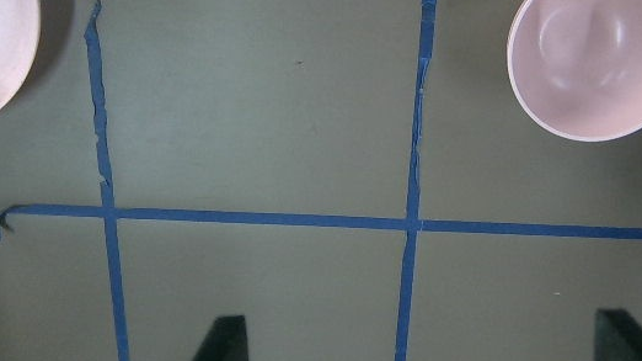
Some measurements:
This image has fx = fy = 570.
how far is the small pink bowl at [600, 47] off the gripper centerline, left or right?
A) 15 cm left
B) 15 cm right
B

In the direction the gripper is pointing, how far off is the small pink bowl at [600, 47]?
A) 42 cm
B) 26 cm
B

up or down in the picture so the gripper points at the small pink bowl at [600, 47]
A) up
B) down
A

